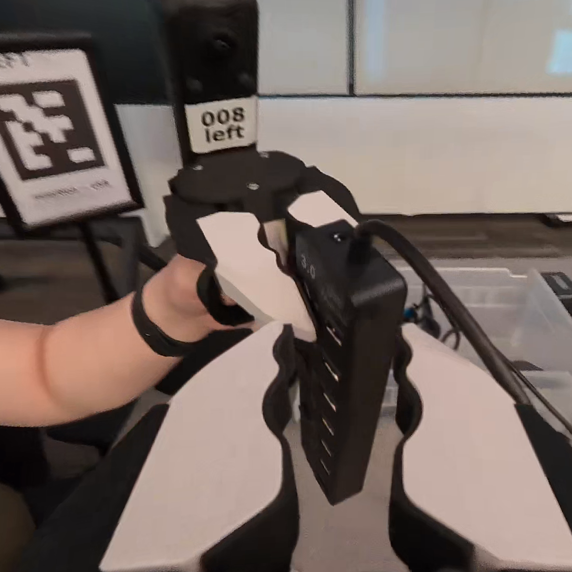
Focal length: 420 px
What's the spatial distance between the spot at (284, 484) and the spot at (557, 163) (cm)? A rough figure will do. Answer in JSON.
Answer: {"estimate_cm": 330}
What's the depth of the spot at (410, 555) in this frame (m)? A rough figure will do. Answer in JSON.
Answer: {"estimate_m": 0.07}
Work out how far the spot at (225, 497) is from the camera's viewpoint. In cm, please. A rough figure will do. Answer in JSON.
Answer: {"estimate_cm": 7}
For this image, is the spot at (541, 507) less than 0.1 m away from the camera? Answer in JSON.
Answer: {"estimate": true}
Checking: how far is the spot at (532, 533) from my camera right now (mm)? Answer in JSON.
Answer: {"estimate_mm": 56}
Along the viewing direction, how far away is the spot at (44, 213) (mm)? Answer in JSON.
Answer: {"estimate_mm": 924}
